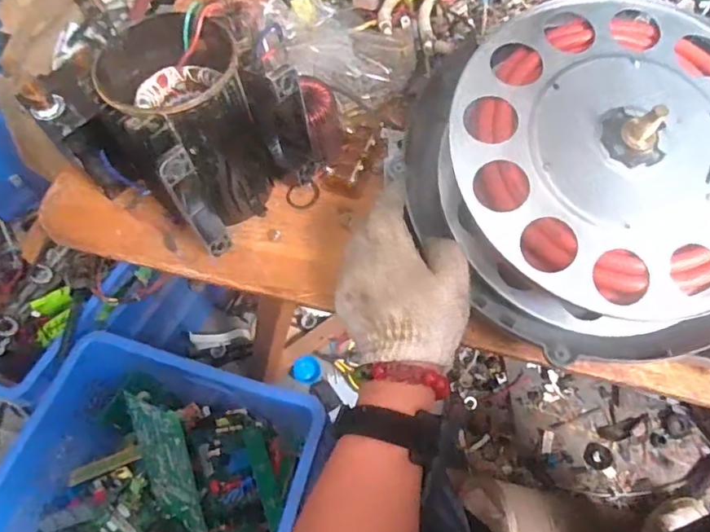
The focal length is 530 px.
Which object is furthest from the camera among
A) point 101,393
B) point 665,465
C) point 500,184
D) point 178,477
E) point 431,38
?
point 665,465

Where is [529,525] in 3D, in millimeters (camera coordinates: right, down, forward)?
(323, 478, 937)

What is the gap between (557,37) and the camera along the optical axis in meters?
0.409

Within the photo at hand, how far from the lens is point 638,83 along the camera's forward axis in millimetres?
394

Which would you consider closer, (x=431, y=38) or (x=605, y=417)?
(x=431, y=38)

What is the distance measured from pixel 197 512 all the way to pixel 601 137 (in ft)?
2.390

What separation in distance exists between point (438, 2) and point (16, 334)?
0.918 meters

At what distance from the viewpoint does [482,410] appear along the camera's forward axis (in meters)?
1.107

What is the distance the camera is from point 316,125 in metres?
0.463

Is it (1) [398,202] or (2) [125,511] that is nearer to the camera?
(1) [398,202]

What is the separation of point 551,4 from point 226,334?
964 millimetres

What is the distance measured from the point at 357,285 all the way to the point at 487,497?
2.322ft

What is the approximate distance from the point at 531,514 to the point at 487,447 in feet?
0.527

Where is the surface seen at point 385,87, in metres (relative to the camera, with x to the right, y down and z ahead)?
(0.032, -0.174, 0.522)

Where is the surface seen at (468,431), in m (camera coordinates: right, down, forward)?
(0.242, 0.351, 1.090)

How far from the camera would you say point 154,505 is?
83.2cm

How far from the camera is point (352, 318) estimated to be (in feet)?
1.299

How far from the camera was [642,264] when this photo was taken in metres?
0.354

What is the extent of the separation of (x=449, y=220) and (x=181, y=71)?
240mm

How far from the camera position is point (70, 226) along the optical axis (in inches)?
19.33

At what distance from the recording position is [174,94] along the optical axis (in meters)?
0.434

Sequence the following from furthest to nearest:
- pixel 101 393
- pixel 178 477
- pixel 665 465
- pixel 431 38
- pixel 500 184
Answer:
pixel 665 465
pixel 101 393
pixel 178 477
pixel 431 38
pixel 500 184

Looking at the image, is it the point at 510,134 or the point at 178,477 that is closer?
the point at 510,134
